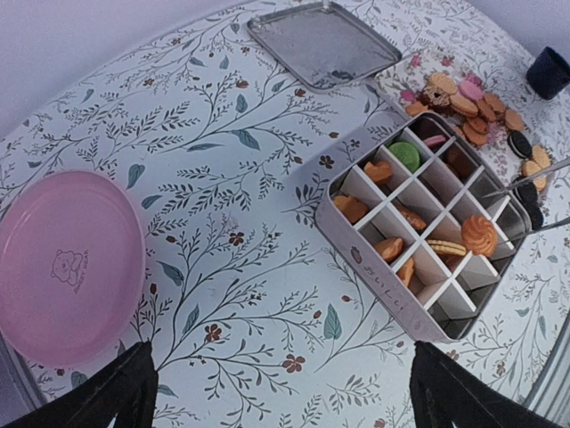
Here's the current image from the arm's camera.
Q1. Would pulling the pink plate at <72, 240> to the right bring it closer to the centre of the photo?
A1. yes

Q2. From the camera's view, which side of the gripper is the golden cookie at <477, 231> not on, right or left?
A2. left

Q3. If I push the divided box at <446, 296> from its right side, will it move away from the centre or toward the centre of the photo?
A3. toward the centre

